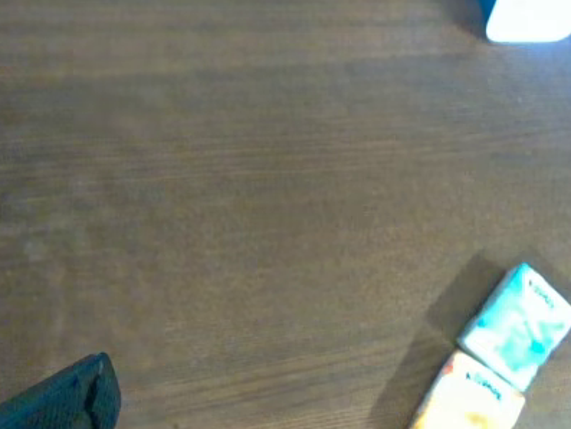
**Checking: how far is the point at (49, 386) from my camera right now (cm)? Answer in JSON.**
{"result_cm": 8.2}

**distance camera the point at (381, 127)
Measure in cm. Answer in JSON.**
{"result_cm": 39.1}

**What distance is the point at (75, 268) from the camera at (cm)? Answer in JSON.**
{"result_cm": 35.6}

